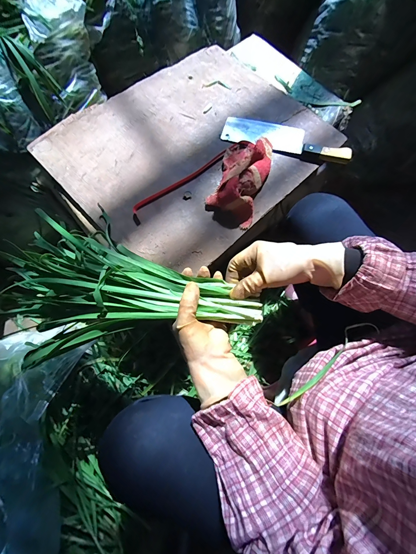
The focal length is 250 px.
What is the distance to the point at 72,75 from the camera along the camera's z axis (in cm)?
60.5

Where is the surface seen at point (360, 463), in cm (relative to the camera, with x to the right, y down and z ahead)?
(13.6, 16.6, 22.6)

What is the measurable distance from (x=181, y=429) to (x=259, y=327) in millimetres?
410

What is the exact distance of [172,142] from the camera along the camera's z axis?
0.551m

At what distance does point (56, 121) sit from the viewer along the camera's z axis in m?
0.597

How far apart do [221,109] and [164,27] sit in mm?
351

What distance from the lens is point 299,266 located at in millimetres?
333

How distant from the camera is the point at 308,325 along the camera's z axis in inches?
28.65

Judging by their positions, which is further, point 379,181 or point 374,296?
point 379,181

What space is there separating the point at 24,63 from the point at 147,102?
0.813 feet

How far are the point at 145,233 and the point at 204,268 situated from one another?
189 millimetres

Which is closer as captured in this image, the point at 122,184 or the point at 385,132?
the point at 122,184

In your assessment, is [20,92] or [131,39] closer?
[20,92]

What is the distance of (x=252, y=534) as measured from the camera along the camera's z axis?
0.247 meters

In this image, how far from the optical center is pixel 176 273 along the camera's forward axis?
361 mm

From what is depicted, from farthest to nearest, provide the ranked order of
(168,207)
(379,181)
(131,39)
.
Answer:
1. (379,181)
2. (131,39)
3. (168,207)

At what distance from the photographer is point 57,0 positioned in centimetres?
55.0

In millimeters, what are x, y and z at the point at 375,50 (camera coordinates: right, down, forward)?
(459, -620, 694)

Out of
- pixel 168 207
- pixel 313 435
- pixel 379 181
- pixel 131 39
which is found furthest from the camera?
pixel 379 181

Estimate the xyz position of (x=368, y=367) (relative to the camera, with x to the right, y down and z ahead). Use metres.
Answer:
(0.221, 0.125, 0.350)

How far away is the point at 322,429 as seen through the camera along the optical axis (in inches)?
12.24

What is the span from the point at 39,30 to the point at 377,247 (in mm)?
759

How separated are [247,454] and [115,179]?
0.525m
